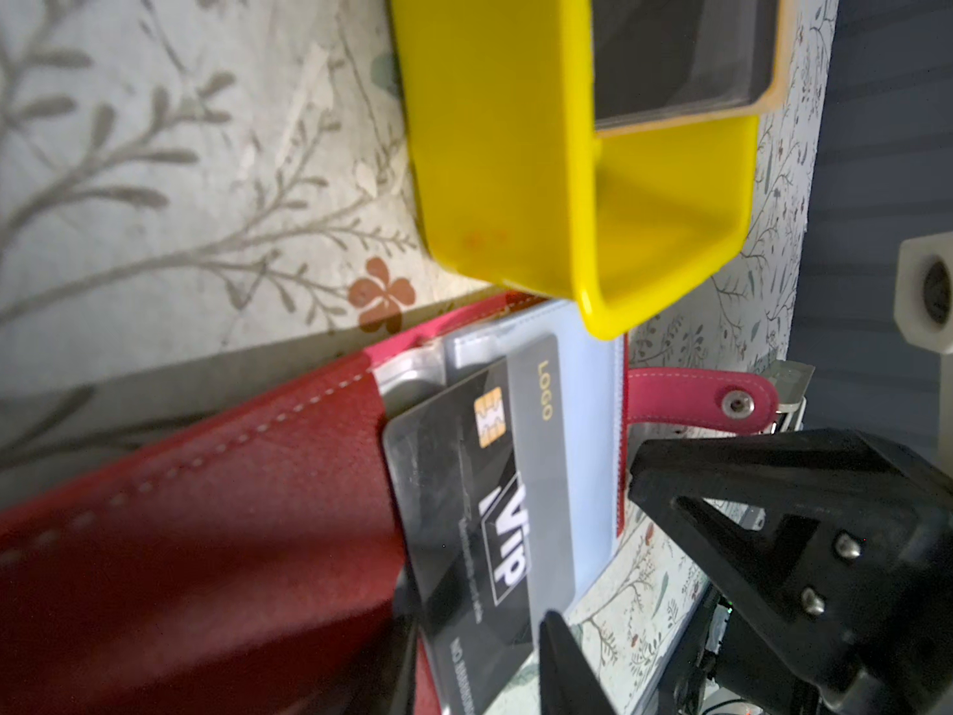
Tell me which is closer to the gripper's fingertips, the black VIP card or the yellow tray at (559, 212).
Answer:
black VIP card
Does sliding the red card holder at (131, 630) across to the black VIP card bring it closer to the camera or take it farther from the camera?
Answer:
farther
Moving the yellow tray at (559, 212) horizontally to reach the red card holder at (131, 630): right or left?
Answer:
left
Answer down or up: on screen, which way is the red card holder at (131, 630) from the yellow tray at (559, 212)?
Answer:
down
